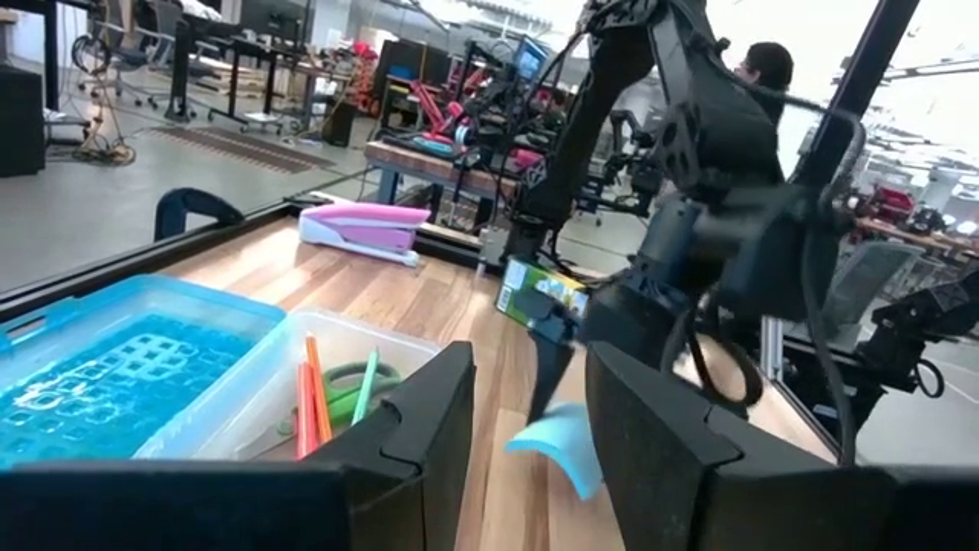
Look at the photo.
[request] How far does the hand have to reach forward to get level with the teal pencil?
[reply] ~27.6 cm.
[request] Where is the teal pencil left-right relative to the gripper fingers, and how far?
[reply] Left: 11.1 cm.
